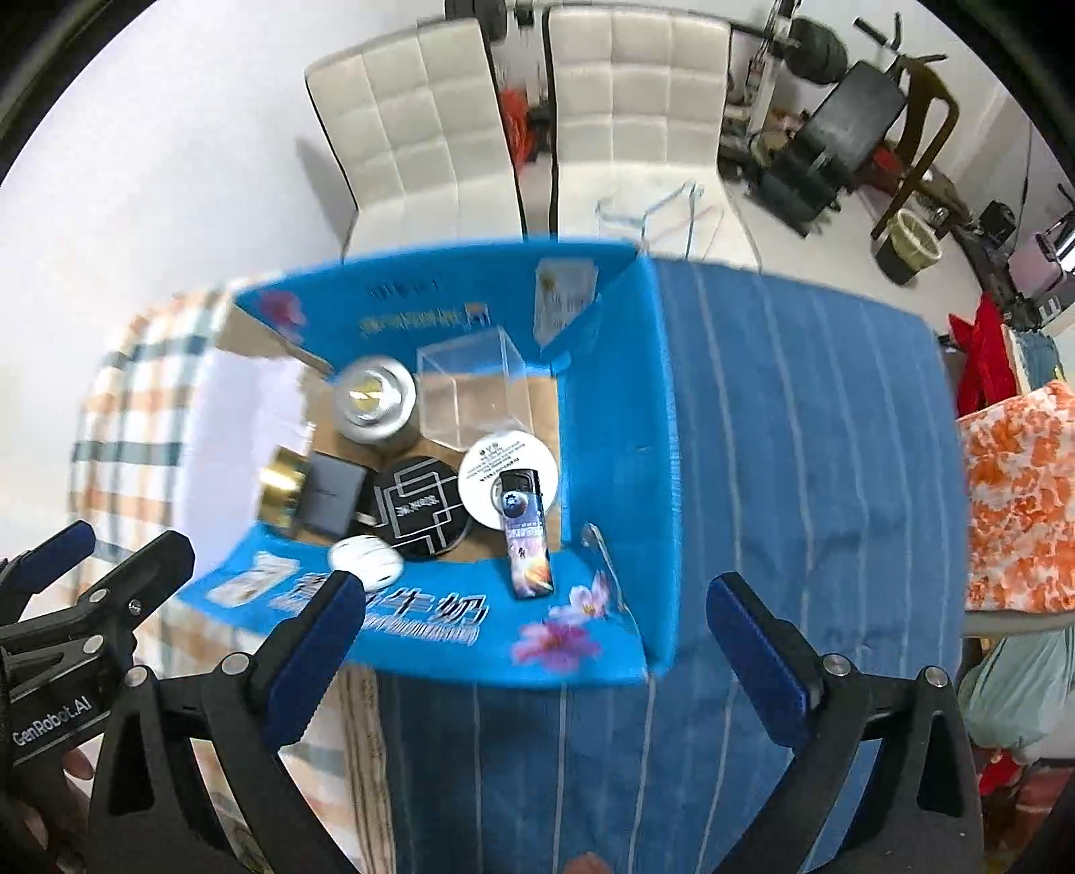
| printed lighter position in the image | (528, 537) |
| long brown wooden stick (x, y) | No long brown wooden stick in this image |
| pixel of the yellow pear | Not in the image |
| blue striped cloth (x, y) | (807, 437) |
